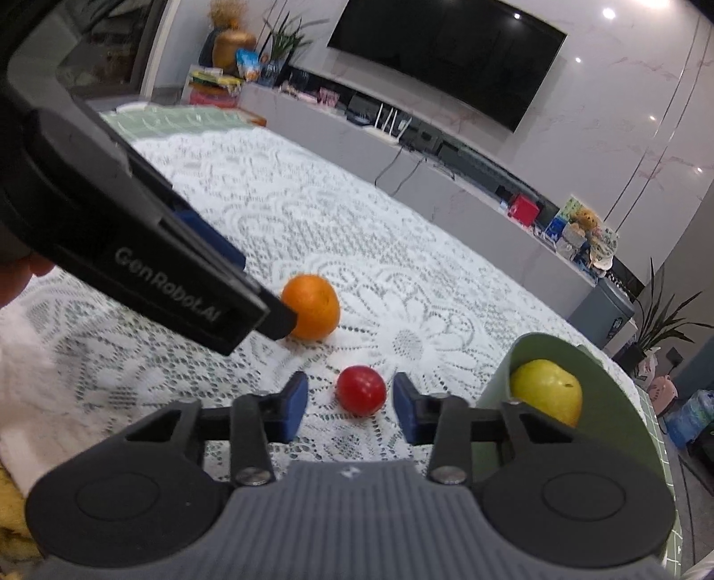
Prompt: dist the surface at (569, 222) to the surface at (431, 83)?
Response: about 106.4cm

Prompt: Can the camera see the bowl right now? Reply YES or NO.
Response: YES

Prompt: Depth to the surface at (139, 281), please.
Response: about 6.6cm

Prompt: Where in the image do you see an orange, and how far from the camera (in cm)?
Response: (312, 307), 21.5cm

